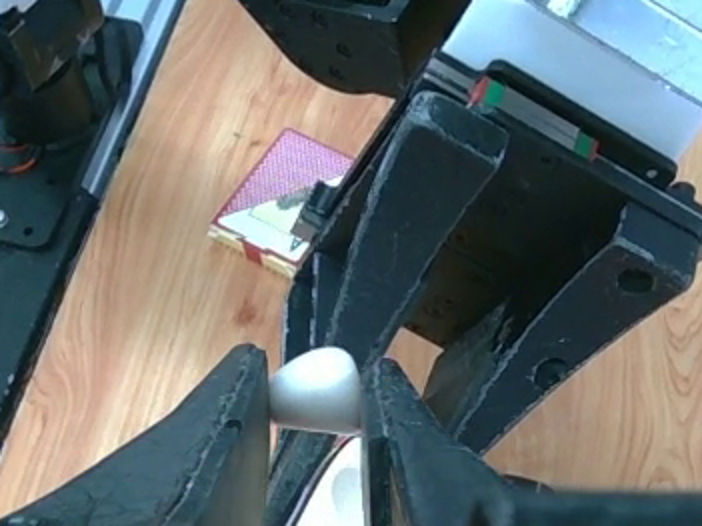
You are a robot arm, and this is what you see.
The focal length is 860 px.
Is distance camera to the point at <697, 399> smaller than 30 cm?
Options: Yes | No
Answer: No
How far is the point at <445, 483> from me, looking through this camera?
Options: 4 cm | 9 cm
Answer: 9 cm
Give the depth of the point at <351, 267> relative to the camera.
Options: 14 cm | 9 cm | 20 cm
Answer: 20 cm
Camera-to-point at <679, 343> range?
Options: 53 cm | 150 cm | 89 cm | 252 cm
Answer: 53 cm
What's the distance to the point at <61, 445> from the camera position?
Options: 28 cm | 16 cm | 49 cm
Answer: 49 cm
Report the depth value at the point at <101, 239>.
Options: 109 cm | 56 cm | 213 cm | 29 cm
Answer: 56 cm
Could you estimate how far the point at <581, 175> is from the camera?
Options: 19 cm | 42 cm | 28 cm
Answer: 19 cm
